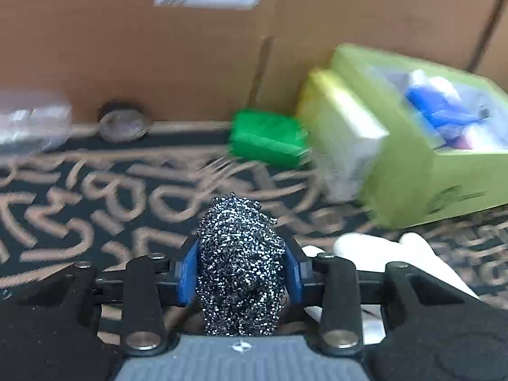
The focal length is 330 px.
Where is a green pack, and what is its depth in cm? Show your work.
Position in the image: (267, 137)
Edge pixels: (231, 131), (308, 146)
Apparent size = sqrt((308 - 231)**2 + (146 - 131)**2) = 78 px
Physical size ~ 7.1 cm
Distance = focal length * physical size / apparent size = 330 * 7.1 / 78 = 30.0 cm
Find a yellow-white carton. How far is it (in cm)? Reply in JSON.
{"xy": [345, 135], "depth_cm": 26.9}
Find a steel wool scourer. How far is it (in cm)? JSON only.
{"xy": [237, 235], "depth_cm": 12.8}
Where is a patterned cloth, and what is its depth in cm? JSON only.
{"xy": [20, 217], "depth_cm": 18.5}
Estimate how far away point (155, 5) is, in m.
0.233
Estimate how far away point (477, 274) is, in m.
0.241
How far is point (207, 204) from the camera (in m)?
0.239
